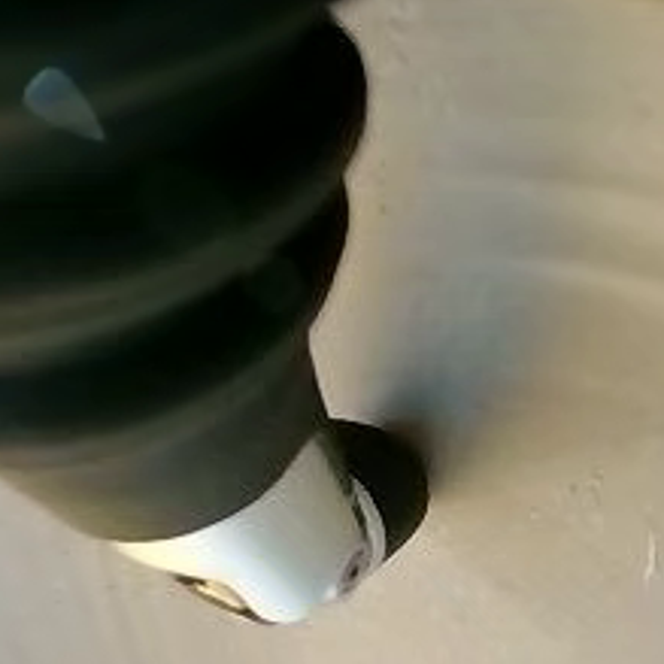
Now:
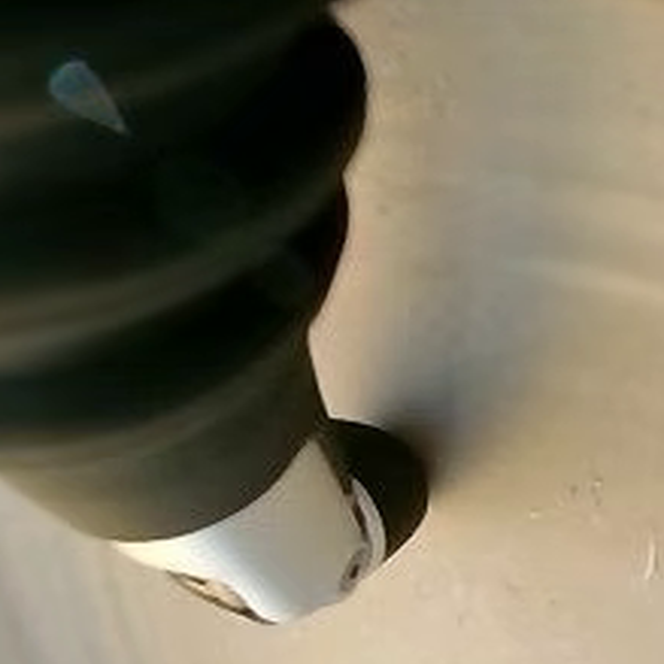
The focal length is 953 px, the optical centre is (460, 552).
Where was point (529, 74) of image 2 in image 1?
moved
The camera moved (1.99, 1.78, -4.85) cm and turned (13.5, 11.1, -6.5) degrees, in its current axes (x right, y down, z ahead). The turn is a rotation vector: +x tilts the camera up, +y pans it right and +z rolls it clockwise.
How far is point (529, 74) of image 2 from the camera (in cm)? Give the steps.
Same point in image 1: it moved, so can't triangulate
Depth ≈ 7.9 cm
